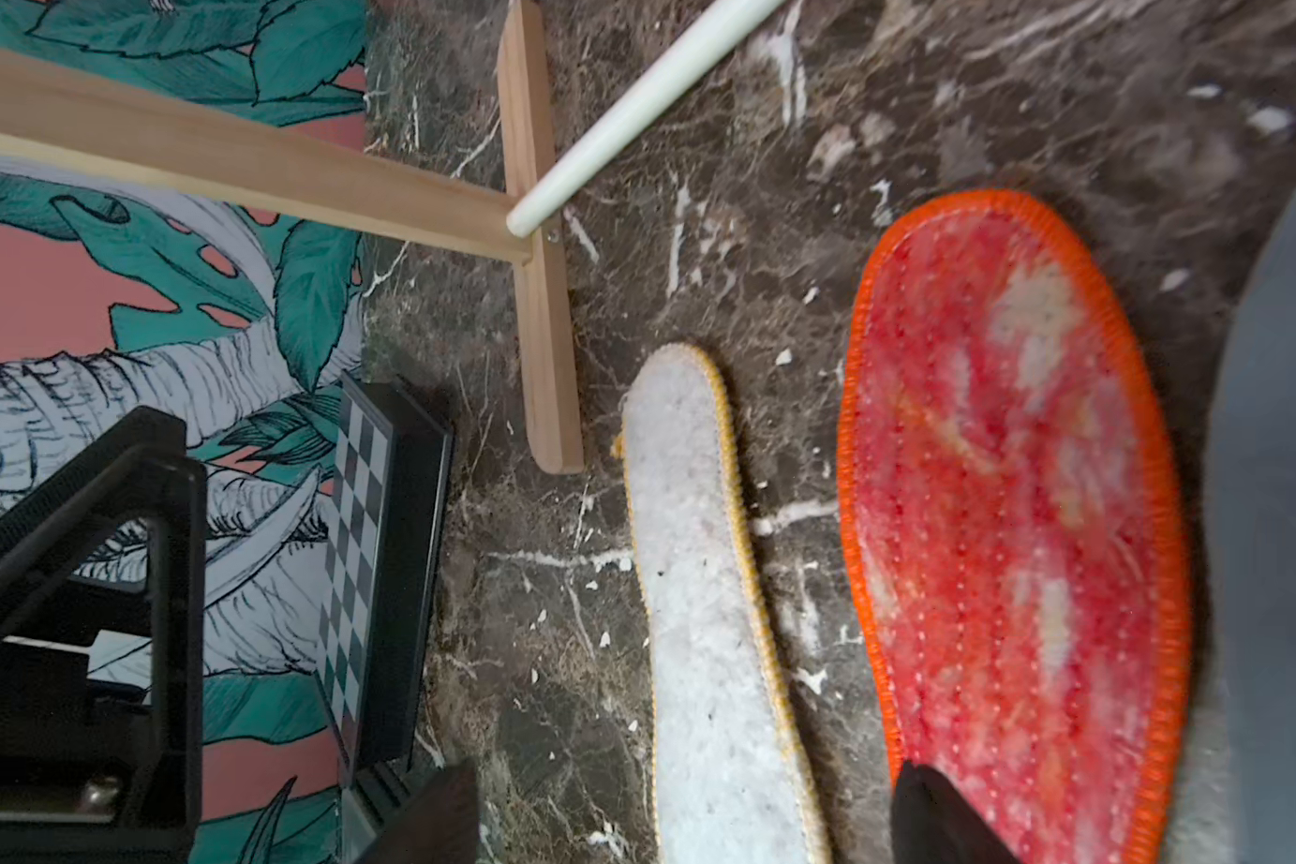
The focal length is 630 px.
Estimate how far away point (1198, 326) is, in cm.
12.5
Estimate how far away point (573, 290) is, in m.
0.296
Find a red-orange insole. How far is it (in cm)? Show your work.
Pixel: (1014, 538)
Endpoints: (859, 611), (1186, 567)
Apparent size = √((1186 − 859)² + (611 − 567)²) = 330 px
True size ≈ 7.2 cm
Depth = focal length × true size ÷ apparent size = 630 × 7.2 ÷ 330 = 13.7 cm
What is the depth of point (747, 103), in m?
0.215
